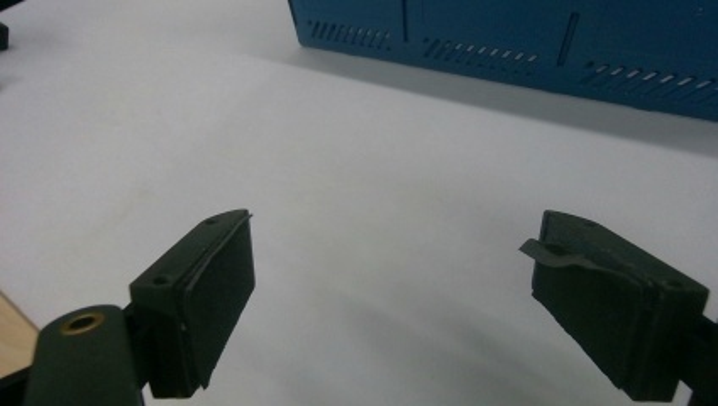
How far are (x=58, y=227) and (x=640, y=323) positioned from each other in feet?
0.756

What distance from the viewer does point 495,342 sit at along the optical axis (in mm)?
121

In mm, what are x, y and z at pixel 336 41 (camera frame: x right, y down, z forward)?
(-14, -105, 238)

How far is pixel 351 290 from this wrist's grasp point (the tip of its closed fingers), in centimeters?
3.9

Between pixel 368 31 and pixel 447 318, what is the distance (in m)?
0.173

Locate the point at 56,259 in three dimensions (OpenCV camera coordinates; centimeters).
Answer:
(-13.9, 2.6, 16.9)

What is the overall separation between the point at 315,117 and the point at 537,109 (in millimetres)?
117

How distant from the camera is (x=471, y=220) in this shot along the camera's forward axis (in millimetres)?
151

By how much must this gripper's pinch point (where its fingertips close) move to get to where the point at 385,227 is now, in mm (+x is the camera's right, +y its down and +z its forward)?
(2, 4, 42)

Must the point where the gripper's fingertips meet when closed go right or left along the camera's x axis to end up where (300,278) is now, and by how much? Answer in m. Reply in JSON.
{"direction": "left", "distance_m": 0.032}

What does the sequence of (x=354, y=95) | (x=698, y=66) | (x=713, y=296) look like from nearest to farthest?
(x=713, y=296) → (x=698, y=66) → (x=354, y=95)

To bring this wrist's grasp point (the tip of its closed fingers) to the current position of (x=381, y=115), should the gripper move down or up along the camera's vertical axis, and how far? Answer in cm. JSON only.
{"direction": "up", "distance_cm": 5.4}

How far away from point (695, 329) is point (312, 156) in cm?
15.6

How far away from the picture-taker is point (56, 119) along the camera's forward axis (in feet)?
0.808

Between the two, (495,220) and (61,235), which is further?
(61,235)

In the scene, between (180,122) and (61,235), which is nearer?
(61,235)

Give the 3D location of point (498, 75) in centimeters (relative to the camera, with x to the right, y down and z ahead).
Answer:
(7.5, -6.9, 19.7)

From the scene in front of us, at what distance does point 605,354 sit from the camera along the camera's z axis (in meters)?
0.071

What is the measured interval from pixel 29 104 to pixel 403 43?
27.0 centimetres

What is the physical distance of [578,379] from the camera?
0.363 ft

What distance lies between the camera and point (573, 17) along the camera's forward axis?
0.160 metres

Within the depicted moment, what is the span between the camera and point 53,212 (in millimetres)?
189

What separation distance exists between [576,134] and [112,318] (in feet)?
0.618

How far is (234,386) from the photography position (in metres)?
0.123

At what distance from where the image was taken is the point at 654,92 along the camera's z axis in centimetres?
16.6

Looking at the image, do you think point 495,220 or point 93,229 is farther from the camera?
point 93,229

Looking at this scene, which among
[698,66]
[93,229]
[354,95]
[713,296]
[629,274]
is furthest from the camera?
[354,95]
